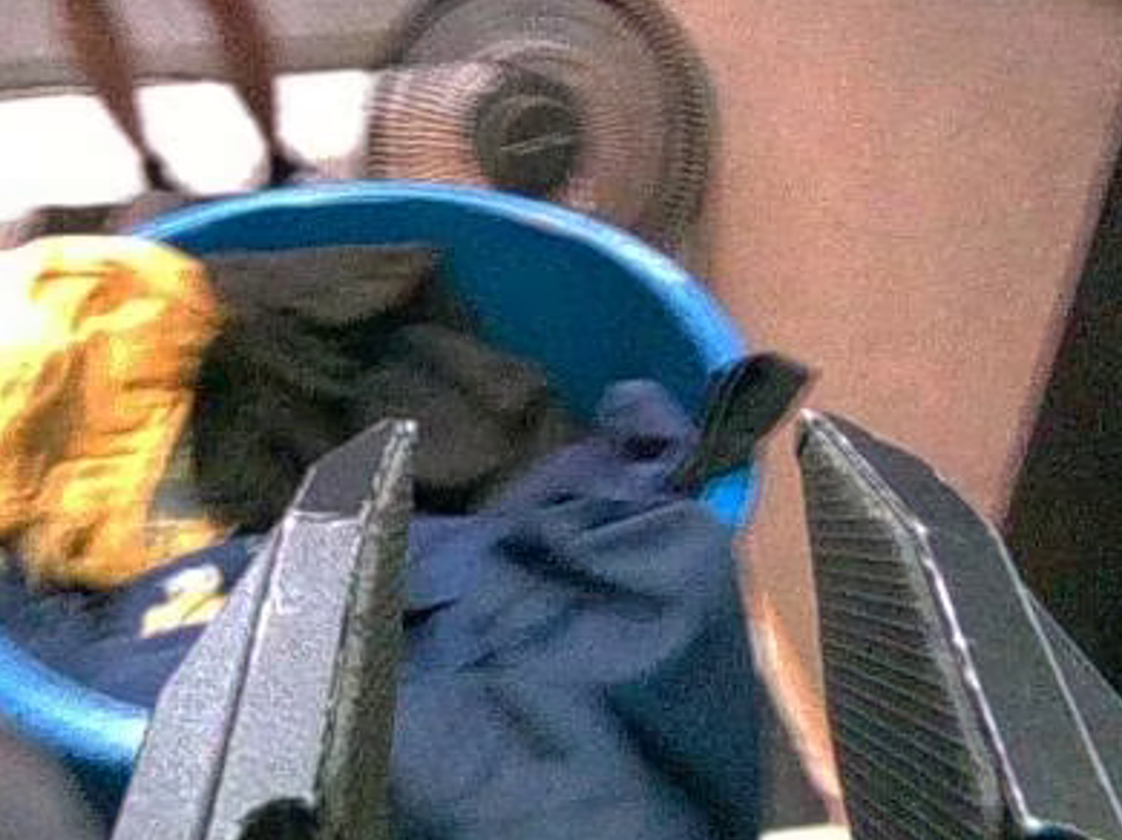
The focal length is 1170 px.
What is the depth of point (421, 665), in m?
0.331
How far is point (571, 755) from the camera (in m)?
0.299
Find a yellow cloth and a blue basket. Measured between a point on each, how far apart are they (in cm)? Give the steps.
Yellow cloth: at (73, 346), depth ≈ 47.8 cm
Blue basket: at (591, 274), depth ≈ 52.0 cm
Gap across the image ≈ 21.9 cm
Depth gap = 52.0 - 47.8 = 4.2 cm
Total distance = sqrt(gap across the image^2 + depth gap^2) = sqrt(21.9^2 + 4.2^2) = 22.3 cm
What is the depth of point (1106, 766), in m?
0.070
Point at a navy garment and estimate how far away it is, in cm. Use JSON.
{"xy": [579, 697], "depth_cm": 30.5}
